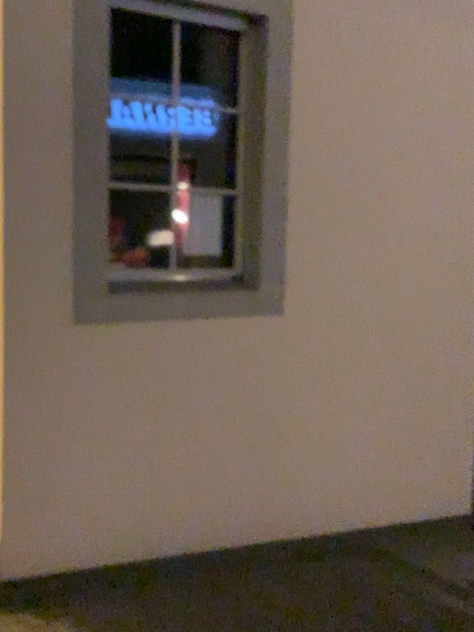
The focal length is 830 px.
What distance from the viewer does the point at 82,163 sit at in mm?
3340

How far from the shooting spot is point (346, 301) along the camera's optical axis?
13.9 ft

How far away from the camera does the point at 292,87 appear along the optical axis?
390 cm

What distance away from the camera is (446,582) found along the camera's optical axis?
13.3ft

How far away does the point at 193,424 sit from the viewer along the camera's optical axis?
12.4 ft

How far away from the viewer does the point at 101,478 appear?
3536 mm

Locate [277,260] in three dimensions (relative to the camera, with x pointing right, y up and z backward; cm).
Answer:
(19, 27, -393)

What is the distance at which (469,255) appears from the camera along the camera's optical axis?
4.68m

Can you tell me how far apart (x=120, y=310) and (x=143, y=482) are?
78cm

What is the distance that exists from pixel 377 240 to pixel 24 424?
79.9 inches

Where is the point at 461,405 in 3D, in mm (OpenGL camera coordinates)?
(1289, -514, -4769)

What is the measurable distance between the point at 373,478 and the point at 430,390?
0.60 m

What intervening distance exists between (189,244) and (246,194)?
0.39 meters

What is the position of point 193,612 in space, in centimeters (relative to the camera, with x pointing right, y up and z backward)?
(-18, -119, -336)

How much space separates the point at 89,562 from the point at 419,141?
2683mm

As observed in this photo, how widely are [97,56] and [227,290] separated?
118 cm

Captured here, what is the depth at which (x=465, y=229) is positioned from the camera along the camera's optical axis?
465 centimetres

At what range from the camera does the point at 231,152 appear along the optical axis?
12.8 feet
